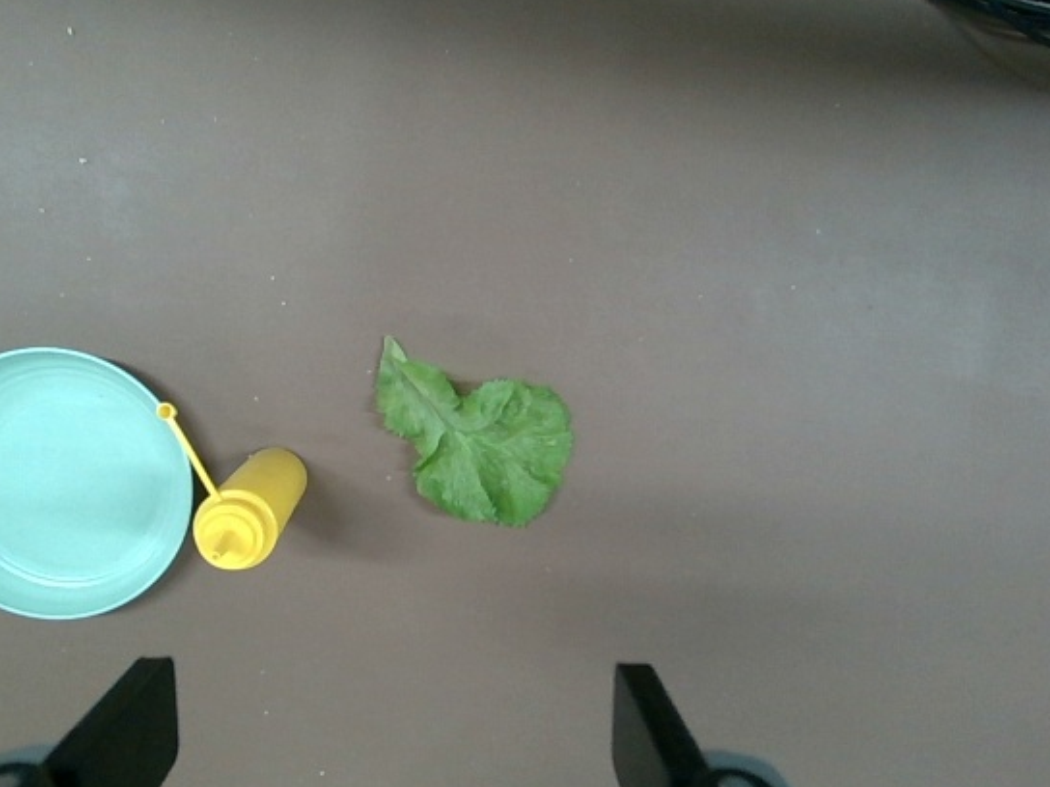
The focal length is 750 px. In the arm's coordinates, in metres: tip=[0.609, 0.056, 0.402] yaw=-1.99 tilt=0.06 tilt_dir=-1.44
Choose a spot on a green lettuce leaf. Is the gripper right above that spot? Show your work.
Green lettuce leaf: at (495, 444)
Spot straight below the gripper: (406, 441)
Offset right in the picture ~ 0.067 m
Offset up in the picture ~ -0.002 m
Picture right, in the arm's axes = (cos(yaw), sin(yaw)) = (cos(-1.99), sin(-1.99)) = (-0.407, -0.913)
Picture up, in the arm's axes = (-sin(yaw), cos(yaw)) = (0.913, -0.407)
Move = offset right * picture right + offset up * picture up = 0.067 * (-0.407, -0.913) + (-0.002) * (0.913, -0.407) = (-0.029, -0.060) m
Target = tip + move = (0.609, 0.056) + (-0.029, -0.060) = (0.580, -0.004) m
Distance to move = sqrt((-0.029)**2 + (-0.060)**2) = 0.067 m
Lined up (within 0.02 m)? 0.067 >= 0.02, so no
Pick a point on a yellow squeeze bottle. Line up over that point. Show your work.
Yellow squeeze bottle: at (242, 515)
Spot straight below the gripper: (406, 441)
Offset right in the picture ~ -0.090 m
Offset up in the picture ~ -0.019 m
Picture right, in the arm's axes = (cos(yaw), sin(yaw)) = (cos(-1.99), sin(-1.99)) = (-0.407, -0.913)
Picture up, in the arm's axes = (-sin(yaw), cos(yaw)) = (0.913, -0.407)
Move = offset right * picture right + offset up * picture up = -0.090 * (-0.407, -0.913) + (-0.019) * (0.913, -0.407) = (0.019, 0.090) m
Target = tip + move = (0.609, 0.056) + (0.019, 0.090) = (0.628, 0.146) m
Distance to move = sqrt(0.019**2 + 0.090**2) = 0.092 m
Lined up before the move (within 0.02 m)? 0.092 >= 0.02, so no
